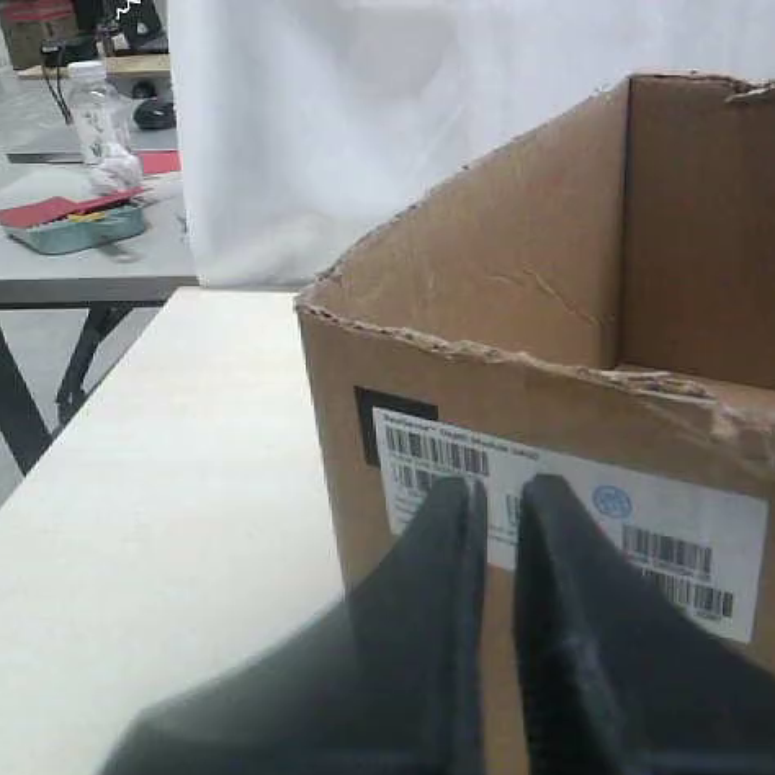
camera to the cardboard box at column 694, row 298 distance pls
Roughly 488 mm.
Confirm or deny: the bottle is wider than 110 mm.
No.
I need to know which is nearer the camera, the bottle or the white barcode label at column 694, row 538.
The white barcode label.
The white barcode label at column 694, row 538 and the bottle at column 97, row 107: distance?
Roughly 1043 mm.
